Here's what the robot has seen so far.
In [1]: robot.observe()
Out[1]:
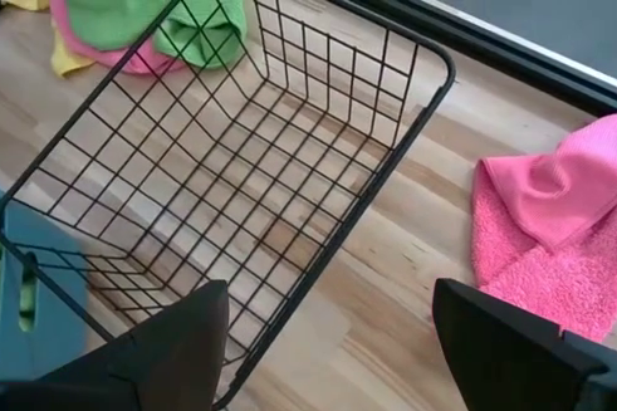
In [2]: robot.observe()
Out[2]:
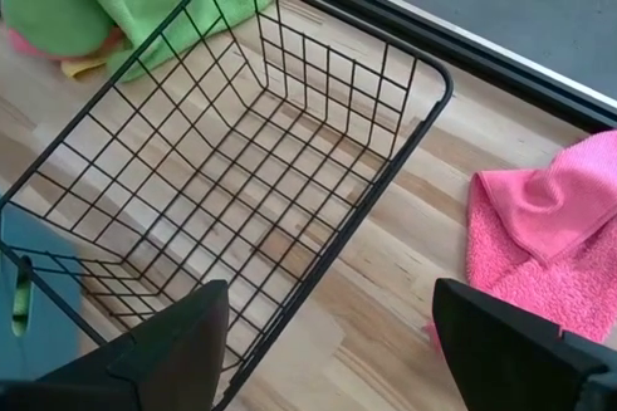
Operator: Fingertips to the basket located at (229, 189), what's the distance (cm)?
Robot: 31.7
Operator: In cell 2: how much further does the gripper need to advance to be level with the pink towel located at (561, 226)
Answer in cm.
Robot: 21.7
